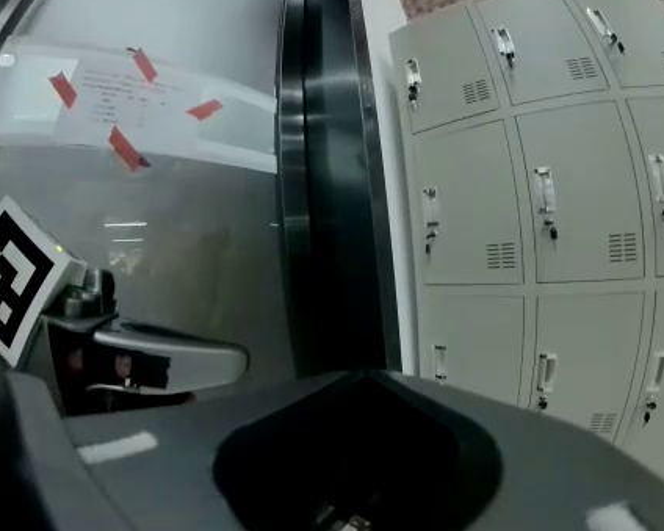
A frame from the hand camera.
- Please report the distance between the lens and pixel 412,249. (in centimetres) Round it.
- 69 centimetres.
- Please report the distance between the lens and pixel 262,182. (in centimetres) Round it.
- 57 centimetres.
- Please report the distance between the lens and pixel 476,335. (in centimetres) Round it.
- 53 centimetres.
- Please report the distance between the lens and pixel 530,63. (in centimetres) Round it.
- 34 centimetres.
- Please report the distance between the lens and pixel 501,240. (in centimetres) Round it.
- 47 centimetres.
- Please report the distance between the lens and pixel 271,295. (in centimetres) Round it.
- 59 centimetres.
